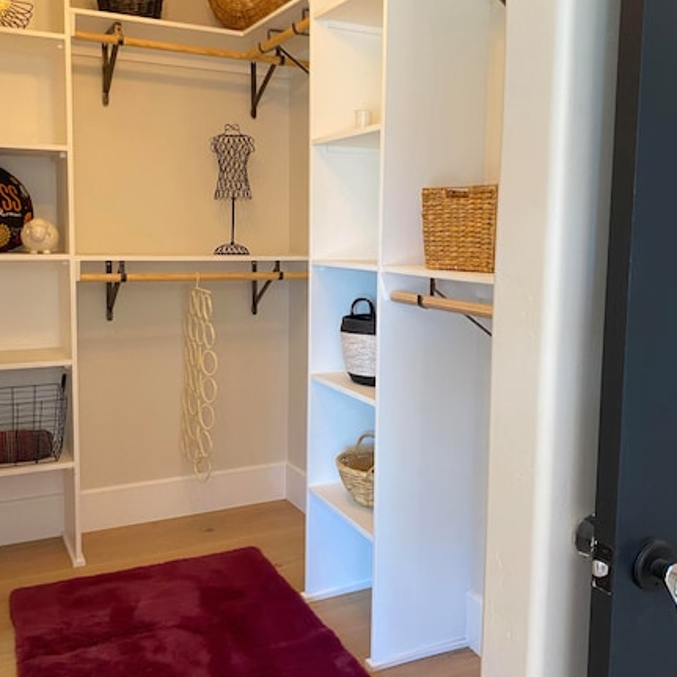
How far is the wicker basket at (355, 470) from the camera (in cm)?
253.5
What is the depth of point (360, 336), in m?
2.494
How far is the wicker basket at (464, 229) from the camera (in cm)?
200.6
